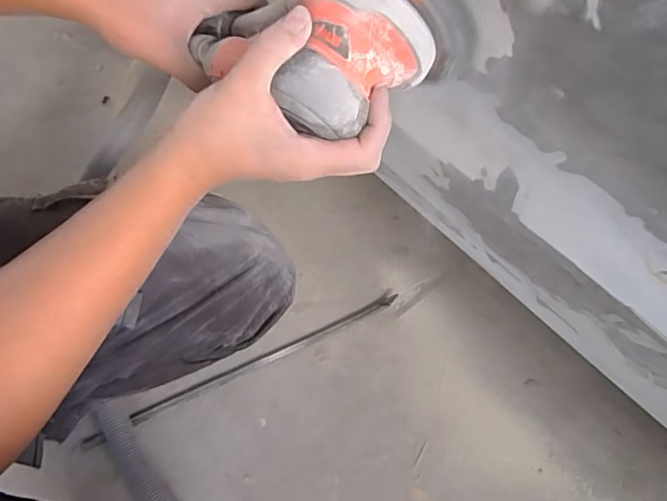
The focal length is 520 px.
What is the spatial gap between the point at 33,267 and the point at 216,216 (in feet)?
0.792

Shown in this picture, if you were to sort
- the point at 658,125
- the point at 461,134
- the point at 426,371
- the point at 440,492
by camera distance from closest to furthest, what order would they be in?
the point at 658,125 < the point at 461,134 < the point at 440,492 < the point at 426,371

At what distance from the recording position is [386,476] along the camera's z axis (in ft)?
2.164

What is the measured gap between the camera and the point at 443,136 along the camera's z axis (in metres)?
0.407

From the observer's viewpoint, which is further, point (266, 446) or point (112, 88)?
point (112, 88)

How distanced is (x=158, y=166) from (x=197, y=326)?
0.700 ft

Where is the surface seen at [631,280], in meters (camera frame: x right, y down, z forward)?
(0.200, 0.020, 0.347)

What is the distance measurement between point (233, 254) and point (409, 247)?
0.350 metres

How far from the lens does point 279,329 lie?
73.2cm

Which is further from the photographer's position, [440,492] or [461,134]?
[440,492]

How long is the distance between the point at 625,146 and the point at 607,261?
3.90 inches

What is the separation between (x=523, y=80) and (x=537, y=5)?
5.4cm

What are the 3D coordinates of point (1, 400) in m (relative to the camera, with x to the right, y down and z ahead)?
(-0.193, 0.087, 0.300)

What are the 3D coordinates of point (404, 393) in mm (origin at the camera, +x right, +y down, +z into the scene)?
(97, 195, 706)

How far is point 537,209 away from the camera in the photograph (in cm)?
37.5

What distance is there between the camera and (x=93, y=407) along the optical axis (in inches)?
24.68

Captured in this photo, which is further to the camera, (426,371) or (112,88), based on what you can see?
(112,88)

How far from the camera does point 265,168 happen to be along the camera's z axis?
325 mm

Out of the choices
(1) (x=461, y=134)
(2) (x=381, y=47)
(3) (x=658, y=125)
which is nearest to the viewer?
(3) (x=658, y=125)

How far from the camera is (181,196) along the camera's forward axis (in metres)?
0.329

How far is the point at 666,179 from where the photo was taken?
0.275 m

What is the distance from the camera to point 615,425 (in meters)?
0.685

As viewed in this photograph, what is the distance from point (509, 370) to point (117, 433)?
53.0 cm
